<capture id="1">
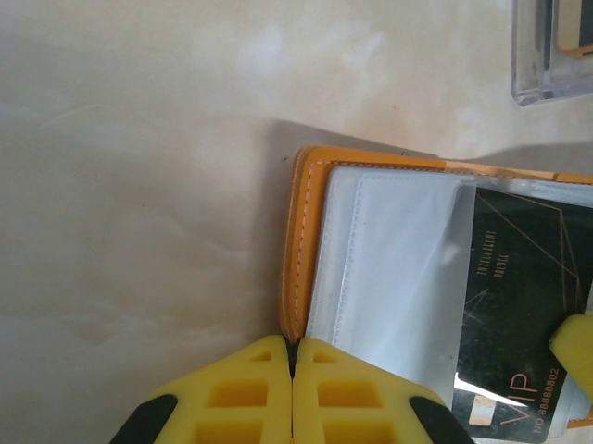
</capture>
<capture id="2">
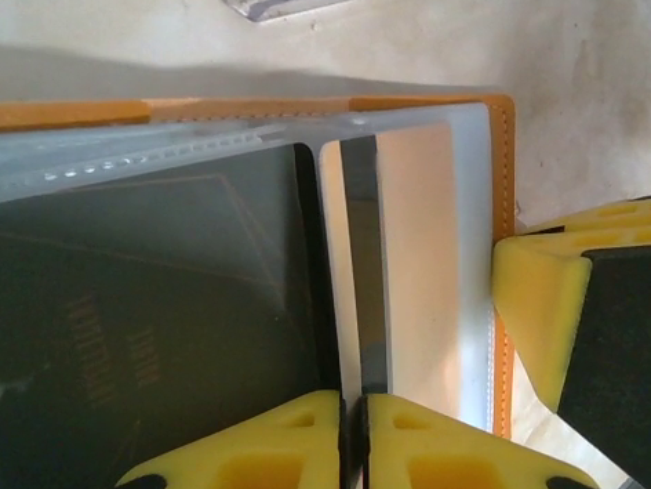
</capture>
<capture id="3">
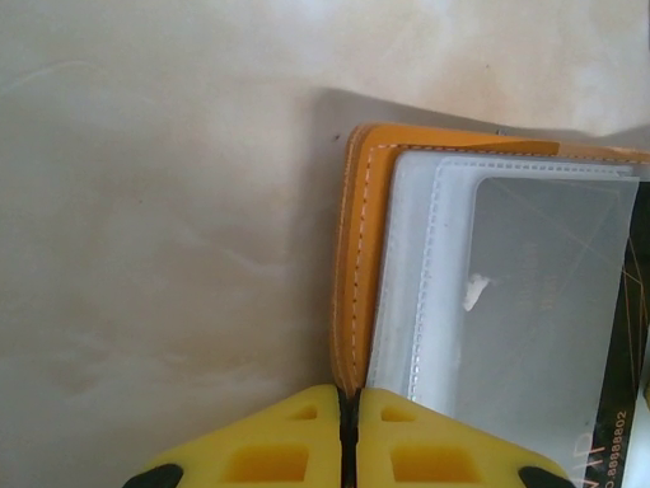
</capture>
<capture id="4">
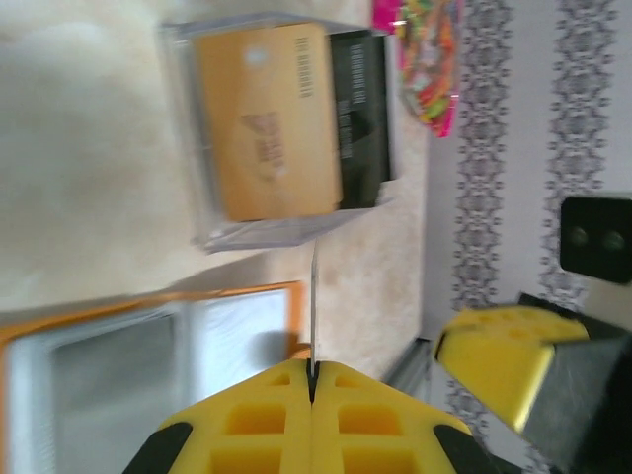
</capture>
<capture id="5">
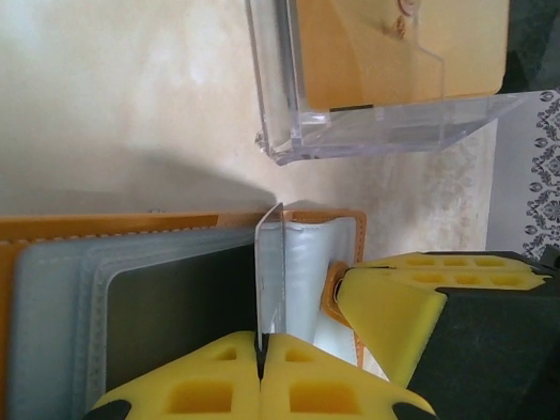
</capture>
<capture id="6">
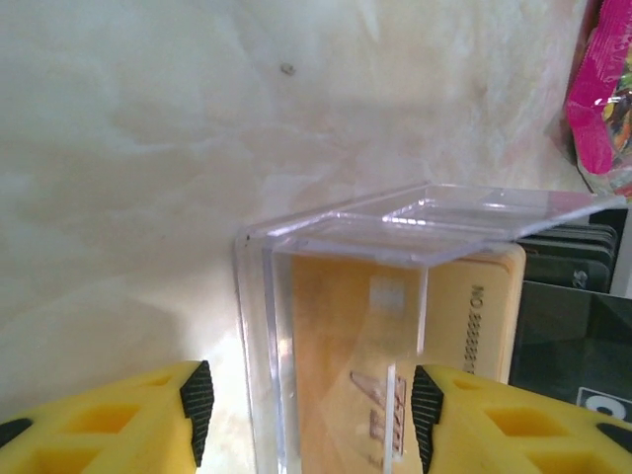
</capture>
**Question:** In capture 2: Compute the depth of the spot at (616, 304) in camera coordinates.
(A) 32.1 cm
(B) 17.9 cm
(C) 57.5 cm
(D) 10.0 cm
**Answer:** D

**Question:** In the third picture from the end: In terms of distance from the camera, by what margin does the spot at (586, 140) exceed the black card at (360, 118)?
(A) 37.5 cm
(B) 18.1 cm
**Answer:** A

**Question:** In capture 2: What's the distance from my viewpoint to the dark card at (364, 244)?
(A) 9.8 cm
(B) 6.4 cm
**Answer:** A

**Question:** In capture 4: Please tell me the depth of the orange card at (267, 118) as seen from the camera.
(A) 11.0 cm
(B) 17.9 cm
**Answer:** B

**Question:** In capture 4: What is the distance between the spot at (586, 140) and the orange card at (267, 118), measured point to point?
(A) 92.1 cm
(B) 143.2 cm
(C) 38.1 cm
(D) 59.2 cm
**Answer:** D

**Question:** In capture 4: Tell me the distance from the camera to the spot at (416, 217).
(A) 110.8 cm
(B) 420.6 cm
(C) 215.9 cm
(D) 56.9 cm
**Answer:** D

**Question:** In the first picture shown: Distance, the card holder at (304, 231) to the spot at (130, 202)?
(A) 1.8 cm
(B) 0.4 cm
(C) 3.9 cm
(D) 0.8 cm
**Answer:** C

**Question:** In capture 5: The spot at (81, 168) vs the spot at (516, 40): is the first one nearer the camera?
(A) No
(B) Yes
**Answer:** B

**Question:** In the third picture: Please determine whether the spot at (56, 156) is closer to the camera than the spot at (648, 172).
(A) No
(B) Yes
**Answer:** B

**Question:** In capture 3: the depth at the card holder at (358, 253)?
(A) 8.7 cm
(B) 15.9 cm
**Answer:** A

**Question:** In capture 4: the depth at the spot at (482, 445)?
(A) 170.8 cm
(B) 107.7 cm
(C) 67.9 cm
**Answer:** C

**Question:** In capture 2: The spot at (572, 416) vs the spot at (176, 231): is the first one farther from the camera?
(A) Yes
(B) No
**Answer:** A

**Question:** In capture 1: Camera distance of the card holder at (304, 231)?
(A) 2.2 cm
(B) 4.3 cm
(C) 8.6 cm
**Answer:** C

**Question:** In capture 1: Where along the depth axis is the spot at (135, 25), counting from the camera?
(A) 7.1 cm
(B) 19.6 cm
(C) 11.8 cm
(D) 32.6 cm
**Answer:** A

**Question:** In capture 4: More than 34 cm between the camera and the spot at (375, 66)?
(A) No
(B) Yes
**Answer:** A

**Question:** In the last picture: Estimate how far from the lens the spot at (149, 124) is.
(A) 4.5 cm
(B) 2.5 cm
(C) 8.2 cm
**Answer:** C

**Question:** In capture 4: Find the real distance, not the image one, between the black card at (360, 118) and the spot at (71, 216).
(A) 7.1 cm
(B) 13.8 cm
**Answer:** B

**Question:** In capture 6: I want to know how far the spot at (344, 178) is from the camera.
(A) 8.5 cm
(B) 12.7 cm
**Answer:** B

